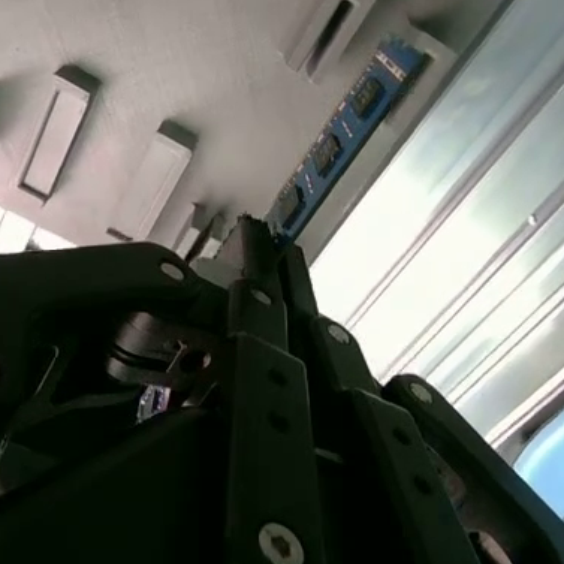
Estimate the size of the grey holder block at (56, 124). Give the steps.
Real size ≈ 5.6 cm
Endpoints: (29, 190), (80, 71)
Size in the image = √((80 - 29)² + (190 - 71)²) = 129 px
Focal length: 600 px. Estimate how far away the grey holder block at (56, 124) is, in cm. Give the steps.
Depth = focal length · real size / size in the image = 600 · 5.6 / 129 = 26.0 cm
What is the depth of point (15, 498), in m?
0.07
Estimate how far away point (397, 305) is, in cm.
30.1
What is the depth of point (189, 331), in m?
0.11
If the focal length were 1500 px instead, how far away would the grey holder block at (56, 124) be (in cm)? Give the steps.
Depth = focal length · real size / size in the image = 1500 · 5.6 / 129 = 65.1 cm
